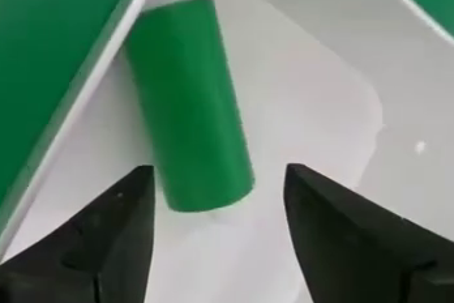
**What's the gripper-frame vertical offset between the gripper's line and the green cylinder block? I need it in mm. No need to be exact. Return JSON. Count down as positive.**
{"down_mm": -13}

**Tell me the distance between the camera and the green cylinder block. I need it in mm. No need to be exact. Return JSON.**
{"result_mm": 133}

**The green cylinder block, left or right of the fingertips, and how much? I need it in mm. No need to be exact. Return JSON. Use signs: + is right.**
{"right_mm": -6}

